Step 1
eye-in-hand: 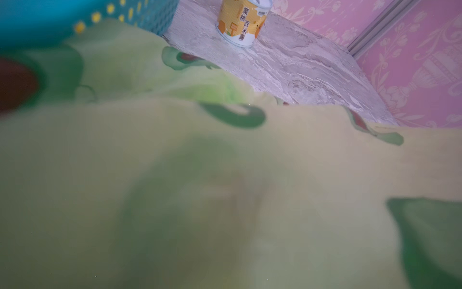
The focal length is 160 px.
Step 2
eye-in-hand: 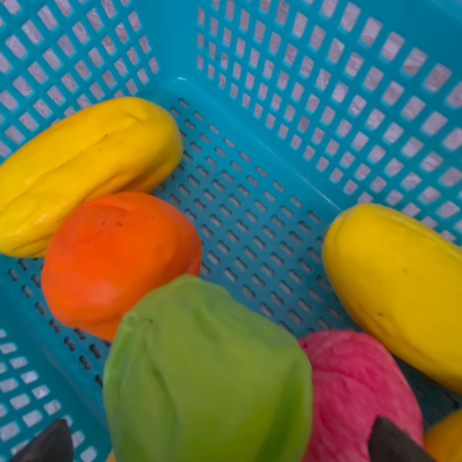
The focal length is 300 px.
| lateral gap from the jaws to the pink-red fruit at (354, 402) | 54 millimetres to the right |
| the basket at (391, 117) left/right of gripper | Right |
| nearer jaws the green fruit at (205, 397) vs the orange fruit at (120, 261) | The green fruit |
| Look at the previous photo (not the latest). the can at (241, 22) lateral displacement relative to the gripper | 16 millimetres to the right |
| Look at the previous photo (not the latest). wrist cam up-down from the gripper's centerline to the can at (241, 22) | 127 millimetres up |
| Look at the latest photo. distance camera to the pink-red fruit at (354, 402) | 117 millimetres |
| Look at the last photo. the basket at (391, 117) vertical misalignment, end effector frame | 81 millimetres up |
